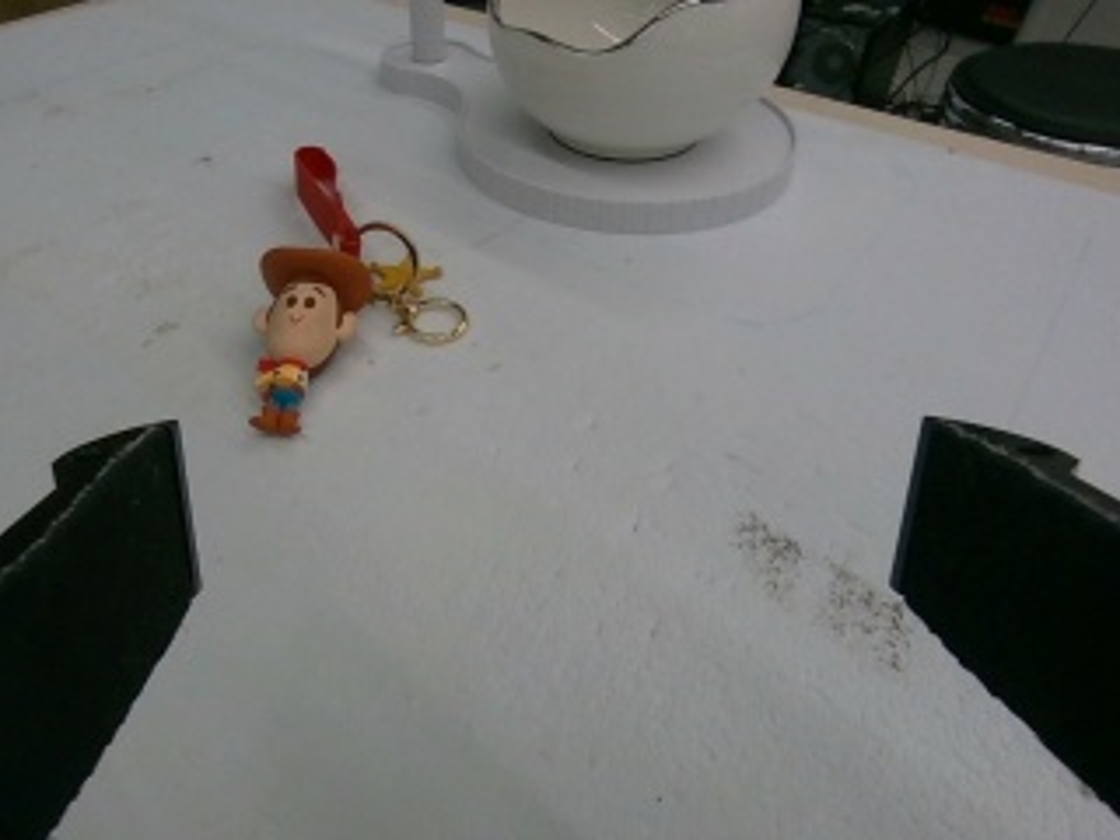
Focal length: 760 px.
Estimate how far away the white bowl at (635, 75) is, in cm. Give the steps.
True size ≈ 11.1 cm
Opposite edges: (505, 80), (771, 80)
Size in the image = 771 − 505 = 266 px
Distance = focal length × true size / size in the image = 760 × 11.1 / 266 = 31.7 cm
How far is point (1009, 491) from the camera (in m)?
0.077
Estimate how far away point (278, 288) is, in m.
0.272
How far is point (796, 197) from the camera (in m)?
0.347
